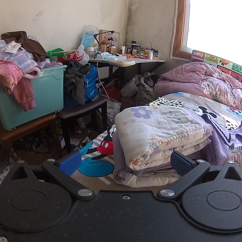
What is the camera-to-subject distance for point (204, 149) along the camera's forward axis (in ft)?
1.147

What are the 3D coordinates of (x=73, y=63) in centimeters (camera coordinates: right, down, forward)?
(-33.9, -40.5, 88.9)

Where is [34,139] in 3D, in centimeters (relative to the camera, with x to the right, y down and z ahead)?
(-58.2, 12.5, 79.9)

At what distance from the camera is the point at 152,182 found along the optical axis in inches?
13.37

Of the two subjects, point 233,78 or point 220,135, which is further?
point 233,78

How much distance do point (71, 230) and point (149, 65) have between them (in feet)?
6.310

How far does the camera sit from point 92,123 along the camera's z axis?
1.433m

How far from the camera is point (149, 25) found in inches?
60.33

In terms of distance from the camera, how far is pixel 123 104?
1680 millimetres

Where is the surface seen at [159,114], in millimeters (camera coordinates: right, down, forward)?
(97, -17, 343)

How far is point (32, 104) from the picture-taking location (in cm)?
62.0

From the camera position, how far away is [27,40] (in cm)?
62.5

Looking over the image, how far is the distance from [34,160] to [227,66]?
6.651ft

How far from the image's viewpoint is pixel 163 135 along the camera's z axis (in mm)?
271

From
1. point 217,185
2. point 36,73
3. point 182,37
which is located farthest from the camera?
point 182,37

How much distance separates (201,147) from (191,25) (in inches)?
68.41

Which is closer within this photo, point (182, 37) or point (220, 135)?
point (220, 135)

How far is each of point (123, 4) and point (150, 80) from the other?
4.024ft

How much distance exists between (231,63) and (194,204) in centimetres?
175.9

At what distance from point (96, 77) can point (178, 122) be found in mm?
871

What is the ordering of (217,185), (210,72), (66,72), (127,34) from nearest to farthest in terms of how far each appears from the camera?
1. (217,185)
2. (66,72)
3. (210,72)
4. (127,34)

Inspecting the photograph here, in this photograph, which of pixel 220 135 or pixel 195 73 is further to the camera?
pixel 195 73

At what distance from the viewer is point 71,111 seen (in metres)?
0.890
